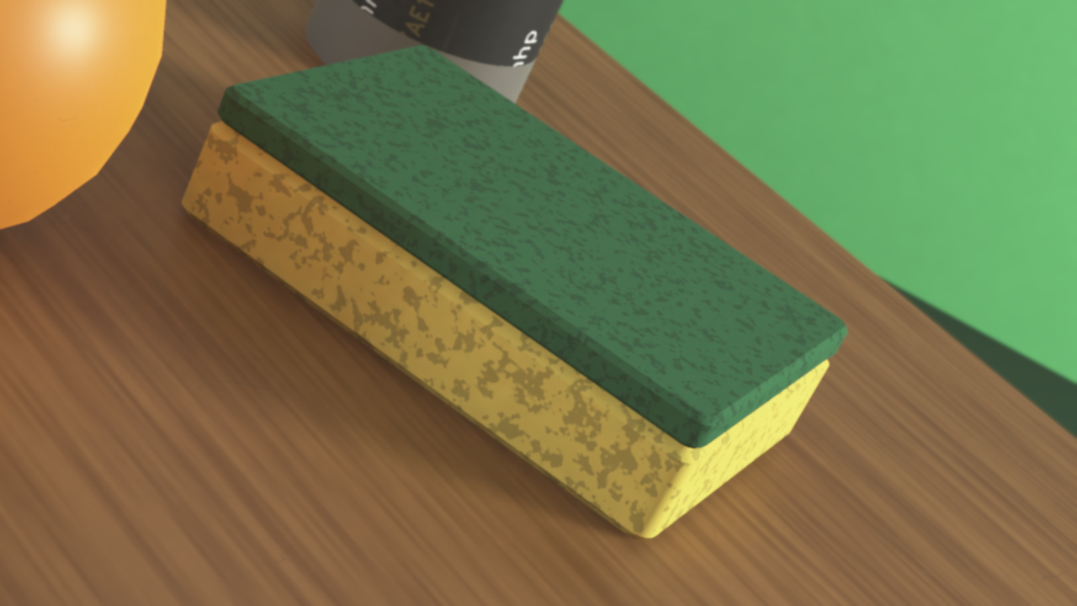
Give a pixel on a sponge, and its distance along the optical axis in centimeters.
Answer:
[515,278], 30.1 centimeters

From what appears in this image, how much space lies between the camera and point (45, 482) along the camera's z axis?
25.2cm

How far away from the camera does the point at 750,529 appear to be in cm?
31.8

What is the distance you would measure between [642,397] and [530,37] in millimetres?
133

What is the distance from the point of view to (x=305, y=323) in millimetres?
314

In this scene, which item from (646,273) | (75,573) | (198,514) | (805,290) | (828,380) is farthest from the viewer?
(805,290)

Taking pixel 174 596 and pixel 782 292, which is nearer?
pixel 174 596

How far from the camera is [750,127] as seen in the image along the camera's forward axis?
1.256 metres

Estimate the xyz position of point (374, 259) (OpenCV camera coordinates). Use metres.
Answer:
(-0.026, -0.007, 0.309)

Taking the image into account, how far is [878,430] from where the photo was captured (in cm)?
37.0

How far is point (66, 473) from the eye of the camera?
256 mm

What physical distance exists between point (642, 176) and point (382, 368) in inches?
5.12

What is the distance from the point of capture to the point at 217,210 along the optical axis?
0.322 metres

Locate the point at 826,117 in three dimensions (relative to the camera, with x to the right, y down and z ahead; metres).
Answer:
(0.181, -0.116, 1.240)

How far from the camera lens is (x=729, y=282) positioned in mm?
335

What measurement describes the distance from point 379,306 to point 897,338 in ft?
0.464

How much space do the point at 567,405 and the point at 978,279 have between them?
0.989 meters

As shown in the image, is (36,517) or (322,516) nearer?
(36,517)
